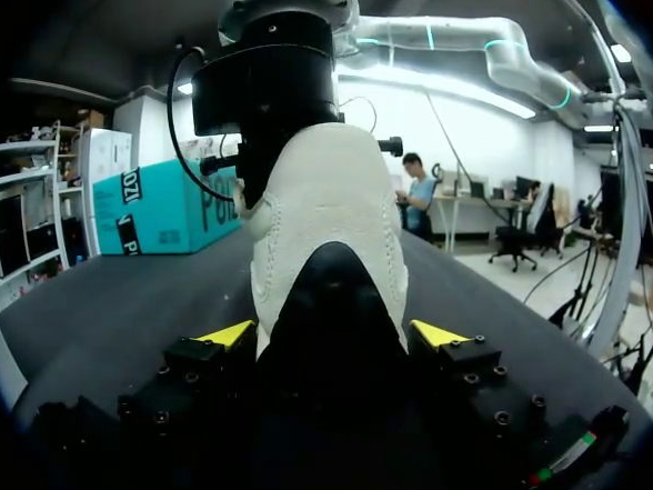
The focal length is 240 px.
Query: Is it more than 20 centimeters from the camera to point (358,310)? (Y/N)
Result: N
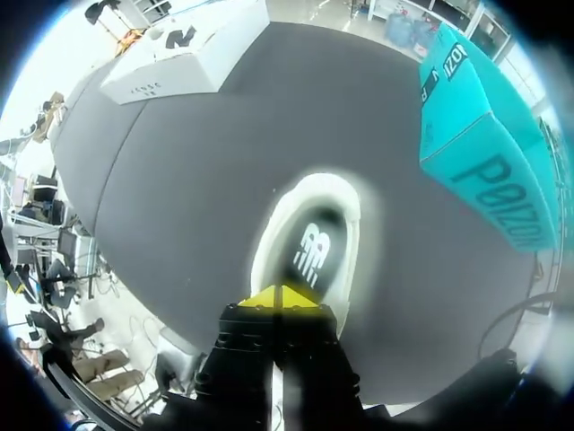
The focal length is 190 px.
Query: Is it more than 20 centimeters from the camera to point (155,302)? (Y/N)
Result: Y
